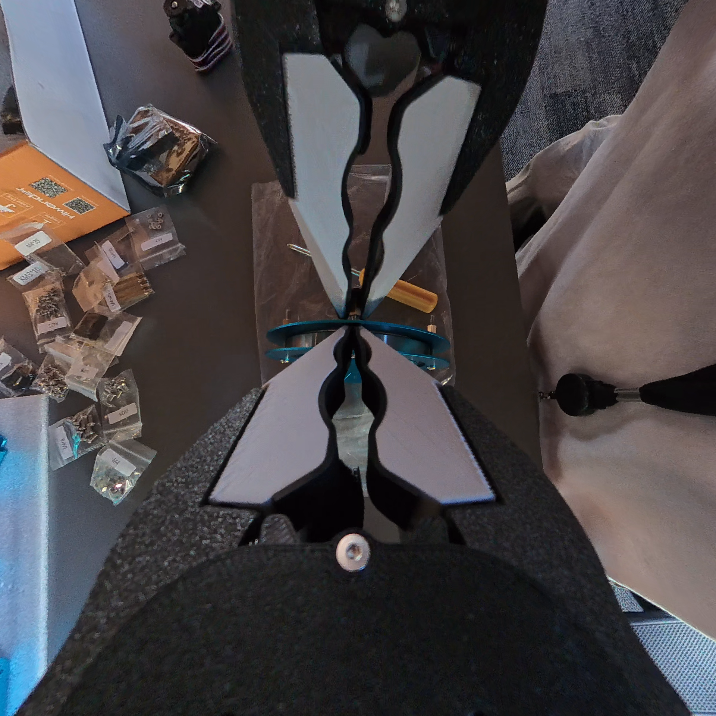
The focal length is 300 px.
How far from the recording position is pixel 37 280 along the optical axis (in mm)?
299

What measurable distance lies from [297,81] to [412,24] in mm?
38

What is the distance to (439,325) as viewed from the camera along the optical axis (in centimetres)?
26.1

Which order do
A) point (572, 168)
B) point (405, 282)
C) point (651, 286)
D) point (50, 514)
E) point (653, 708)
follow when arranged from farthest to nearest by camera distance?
1. point (572, 168)
2. point (50, 514)
3. point (405, 282)
4. point (651, 286)
5. point (653, 708)

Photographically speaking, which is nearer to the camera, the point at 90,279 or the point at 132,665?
the point at 132,665

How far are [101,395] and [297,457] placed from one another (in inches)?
12.09

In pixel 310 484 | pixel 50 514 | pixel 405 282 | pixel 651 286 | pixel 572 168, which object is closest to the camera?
pixel 310 484

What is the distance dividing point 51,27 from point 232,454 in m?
0.469

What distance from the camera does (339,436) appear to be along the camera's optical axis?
258 mm

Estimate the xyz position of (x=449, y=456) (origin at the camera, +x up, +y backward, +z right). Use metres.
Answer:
(-0.024, -0.073, 0.022)

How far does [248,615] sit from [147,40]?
1.674ft

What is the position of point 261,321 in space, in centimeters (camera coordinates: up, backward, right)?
(3.3, -27.5, -8.8)

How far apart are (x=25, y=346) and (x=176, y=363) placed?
0.160m

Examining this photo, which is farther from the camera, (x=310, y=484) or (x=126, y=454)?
(x=126, y=454)

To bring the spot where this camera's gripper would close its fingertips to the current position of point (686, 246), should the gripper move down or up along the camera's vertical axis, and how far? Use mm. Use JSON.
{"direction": "up", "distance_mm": 43}

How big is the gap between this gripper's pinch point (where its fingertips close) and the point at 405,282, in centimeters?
11.9

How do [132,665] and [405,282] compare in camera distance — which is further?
[405,282]

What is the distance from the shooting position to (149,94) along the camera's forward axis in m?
0.312

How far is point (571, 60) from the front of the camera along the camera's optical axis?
1054 millimetres

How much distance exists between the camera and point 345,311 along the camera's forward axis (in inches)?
6.17

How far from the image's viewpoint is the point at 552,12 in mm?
1080

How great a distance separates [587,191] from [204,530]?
0.305m

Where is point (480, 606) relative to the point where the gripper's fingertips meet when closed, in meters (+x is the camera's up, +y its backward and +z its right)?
(-0.052, 0.107, 0.018)

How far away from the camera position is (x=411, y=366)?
106 millimetres

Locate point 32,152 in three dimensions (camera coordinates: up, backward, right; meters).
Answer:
(0.149, -0.218, -0.236)

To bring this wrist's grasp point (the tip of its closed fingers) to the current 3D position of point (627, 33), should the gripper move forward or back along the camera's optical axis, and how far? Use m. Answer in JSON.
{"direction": "forward", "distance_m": 0.893}

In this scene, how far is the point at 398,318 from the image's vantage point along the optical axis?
265mm
